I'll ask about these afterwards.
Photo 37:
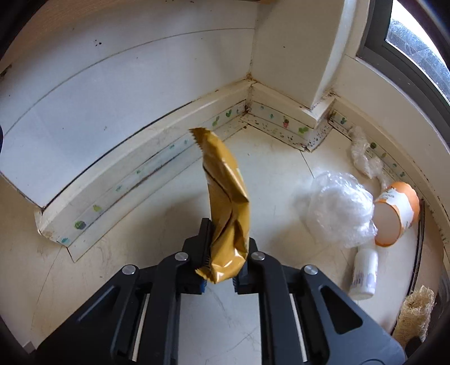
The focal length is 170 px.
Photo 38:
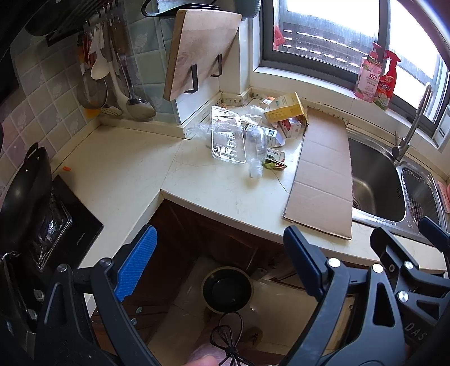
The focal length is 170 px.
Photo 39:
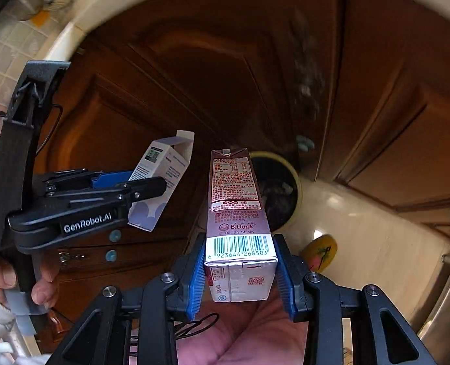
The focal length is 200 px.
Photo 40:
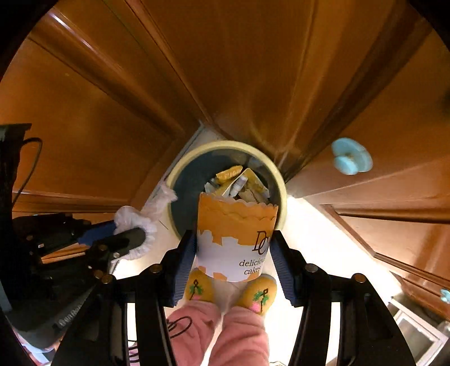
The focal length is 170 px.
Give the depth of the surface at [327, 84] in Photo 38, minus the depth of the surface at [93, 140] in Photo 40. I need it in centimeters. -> 26 cm
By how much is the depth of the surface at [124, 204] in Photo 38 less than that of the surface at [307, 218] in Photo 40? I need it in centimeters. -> 16 cm
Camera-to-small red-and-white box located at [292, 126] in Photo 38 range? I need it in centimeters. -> 47 cm
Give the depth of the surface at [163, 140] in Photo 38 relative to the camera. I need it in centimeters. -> 52 cm
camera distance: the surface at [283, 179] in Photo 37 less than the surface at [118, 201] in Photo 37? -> no
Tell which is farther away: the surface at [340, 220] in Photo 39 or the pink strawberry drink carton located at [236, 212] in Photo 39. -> the surface at [340, 220] in Photo 39
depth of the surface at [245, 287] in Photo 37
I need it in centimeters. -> 7 cm
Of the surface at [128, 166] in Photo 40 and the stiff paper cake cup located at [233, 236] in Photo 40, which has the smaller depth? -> the stiff paper cake cup located at [233, 236] in Photo 40
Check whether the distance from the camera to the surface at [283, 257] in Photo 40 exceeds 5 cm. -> yes
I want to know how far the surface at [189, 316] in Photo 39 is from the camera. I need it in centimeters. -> 7 cm
